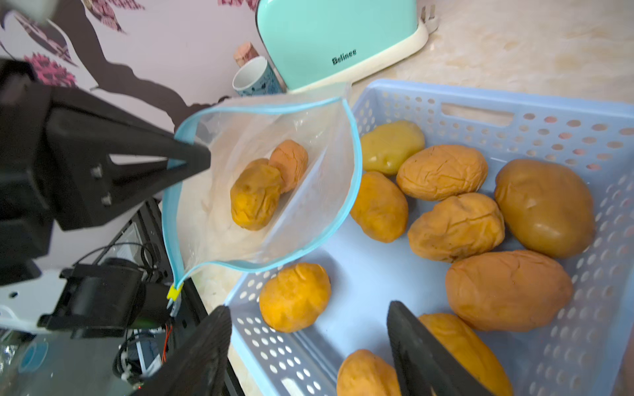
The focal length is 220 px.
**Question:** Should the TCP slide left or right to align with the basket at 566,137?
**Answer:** It's right for the basket at 566,137.

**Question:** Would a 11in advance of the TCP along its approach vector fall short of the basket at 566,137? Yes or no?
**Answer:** No.

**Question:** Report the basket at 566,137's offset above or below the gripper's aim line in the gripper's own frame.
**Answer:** The gripper should go 1.5in up.

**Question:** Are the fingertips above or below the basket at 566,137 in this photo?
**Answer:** In the photo, the fingertips are below the basket at 566,137.

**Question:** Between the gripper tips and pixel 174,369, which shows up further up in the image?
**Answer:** In the image, the gripper tips appear further up.

